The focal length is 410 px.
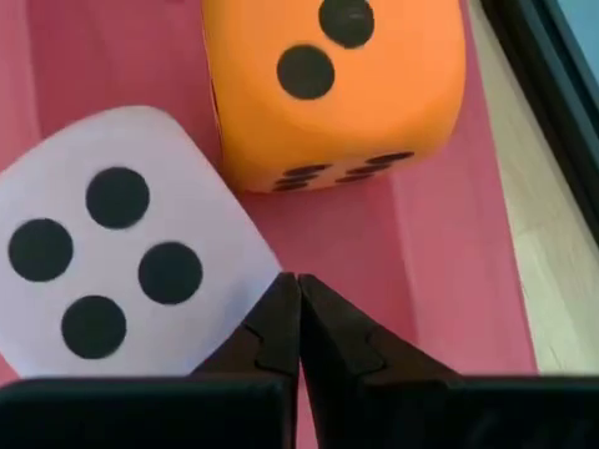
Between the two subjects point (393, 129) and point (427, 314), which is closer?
point (393, 129)

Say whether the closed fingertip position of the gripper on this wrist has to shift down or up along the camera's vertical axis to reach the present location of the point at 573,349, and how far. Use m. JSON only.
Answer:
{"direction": "down", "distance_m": 0.045}

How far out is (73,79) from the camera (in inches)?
7.22

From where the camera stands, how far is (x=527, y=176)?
0.22 m

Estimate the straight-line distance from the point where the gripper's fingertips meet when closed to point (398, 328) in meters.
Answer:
0.11

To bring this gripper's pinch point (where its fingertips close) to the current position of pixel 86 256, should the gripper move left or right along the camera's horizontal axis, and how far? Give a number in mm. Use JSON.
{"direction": "left", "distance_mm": 55}

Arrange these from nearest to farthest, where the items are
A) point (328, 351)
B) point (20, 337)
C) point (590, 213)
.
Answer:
point (328, 351)
point (20, 337)
point (590, 213)

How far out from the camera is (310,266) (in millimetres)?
192

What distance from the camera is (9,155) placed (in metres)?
0.18

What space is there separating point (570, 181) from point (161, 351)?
0.22 m

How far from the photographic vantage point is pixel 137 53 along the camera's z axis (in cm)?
18.9

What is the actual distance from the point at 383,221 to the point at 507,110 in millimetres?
92

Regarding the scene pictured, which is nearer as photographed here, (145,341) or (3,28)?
(145,341)

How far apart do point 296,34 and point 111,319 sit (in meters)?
0.08

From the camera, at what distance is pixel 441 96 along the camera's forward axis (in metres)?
0.10

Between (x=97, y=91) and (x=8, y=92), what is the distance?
42 millimetres

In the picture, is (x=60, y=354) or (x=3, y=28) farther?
(x=3, y=28)

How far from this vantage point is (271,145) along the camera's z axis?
103 mm

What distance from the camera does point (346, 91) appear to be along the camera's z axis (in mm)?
96

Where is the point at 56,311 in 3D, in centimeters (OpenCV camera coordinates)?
(-6.2, 2.2, 9.8)

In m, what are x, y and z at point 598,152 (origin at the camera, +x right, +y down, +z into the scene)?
(0.145, -0.035, 0.211)

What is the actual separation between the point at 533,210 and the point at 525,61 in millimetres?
77

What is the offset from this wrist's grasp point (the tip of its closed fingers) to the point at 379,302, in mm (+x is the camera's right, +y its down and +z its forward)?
(38, 19, 91)

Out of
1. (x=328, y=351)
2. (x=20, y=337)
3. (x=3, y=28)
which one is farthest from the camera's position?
(x=3, y=28)

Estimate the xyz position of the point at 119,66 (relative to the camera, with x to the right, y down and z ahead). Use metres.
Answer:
(-0.087, -0.076, 0.187)

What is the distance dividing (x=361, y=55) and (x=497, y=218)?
0.498 ft

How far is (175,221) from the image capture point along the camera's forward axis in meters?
0.10
